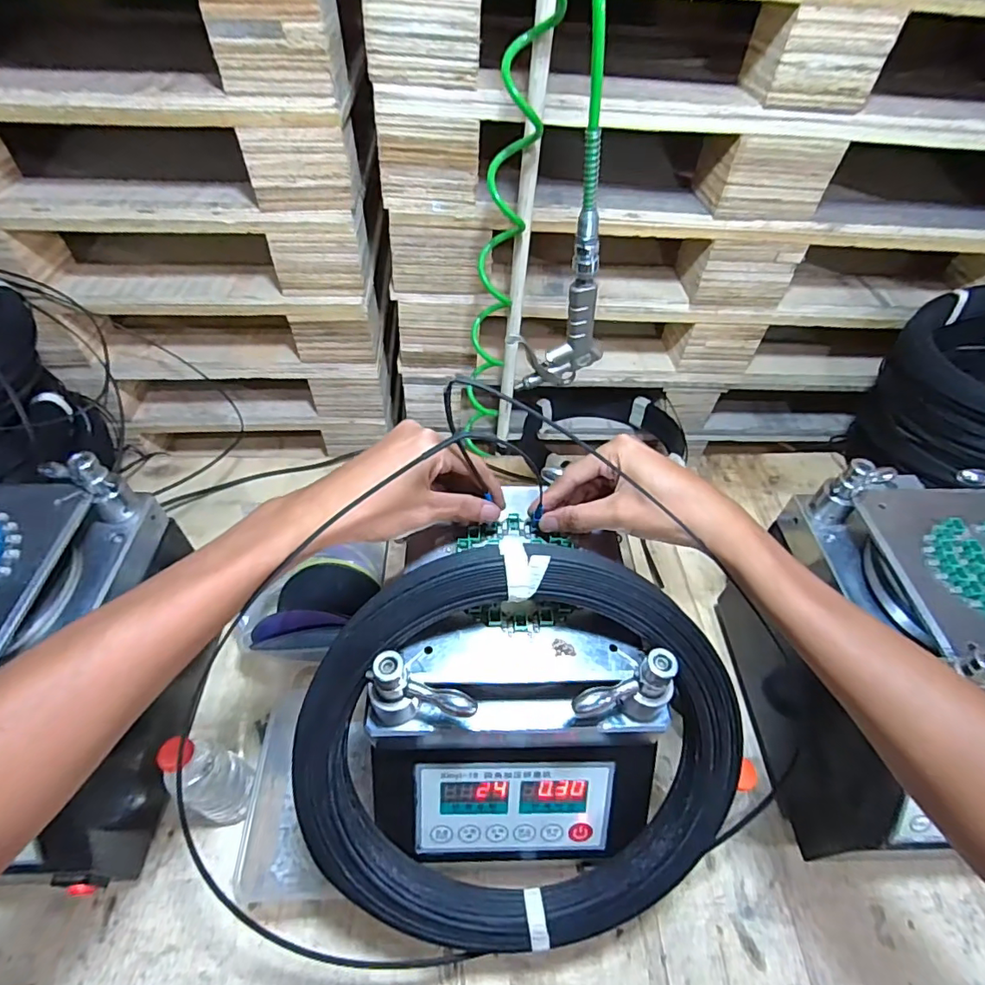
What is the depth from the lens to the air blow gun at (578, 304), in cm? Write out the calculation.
Edge pixels: (586, 209), (569, 383)
Actual size across the view ≈ 16.7 cm
Apparent size = √((586 − 569)² + (383 − 209)²) = 175 px
Focal length ≈ 520 px
Depth = focal length × actual size ÷ apparent size = 520 × 16.7 ÷ 175 = 49.6 cm
